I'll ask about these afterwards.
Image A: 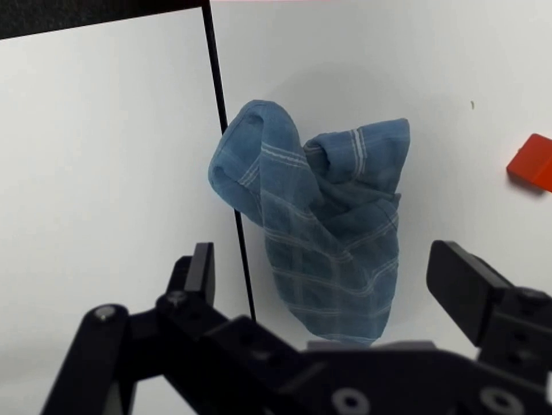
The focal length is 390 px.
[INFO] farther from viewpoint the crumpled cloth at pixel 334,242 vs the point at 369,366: crumpled cloth at pixel 334,242
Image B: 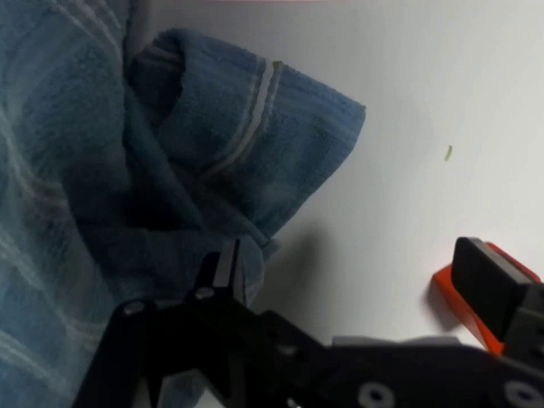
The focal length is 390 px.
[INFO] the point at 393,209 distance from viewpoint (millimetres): 273
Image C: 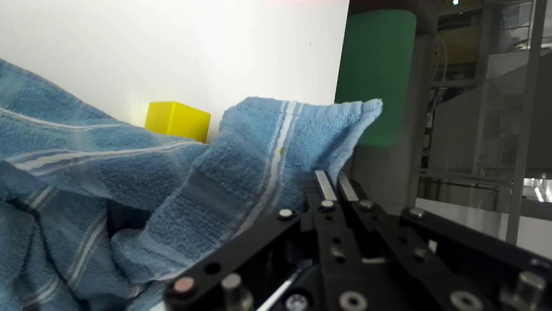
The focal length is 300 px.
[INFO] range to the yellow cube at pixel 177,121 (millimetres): 295
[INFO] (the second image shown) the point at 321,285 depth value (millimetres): 286
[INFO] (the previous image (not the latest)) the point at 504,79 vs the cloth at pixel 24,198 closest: cloth at pixel 24,198
